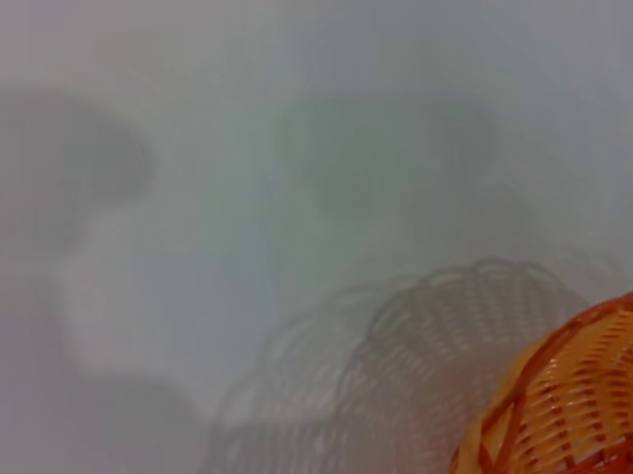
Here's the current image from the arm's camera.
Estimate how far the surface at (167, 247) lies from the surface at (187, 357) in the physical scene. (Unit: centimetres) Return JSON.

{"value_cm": 3.7}

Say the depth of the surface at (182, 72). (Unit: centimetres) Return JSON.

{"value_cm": 21.6}

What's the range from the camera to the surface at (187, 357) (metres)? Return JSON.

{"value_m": 0.198}

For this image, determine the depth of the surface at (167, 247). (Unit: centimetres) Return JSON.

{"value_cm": 20.1}

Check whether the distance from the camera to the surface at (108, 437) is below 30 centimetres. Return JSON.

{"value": true}

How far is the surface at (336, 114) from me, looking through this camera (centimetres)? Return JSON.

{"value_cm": 24.9}

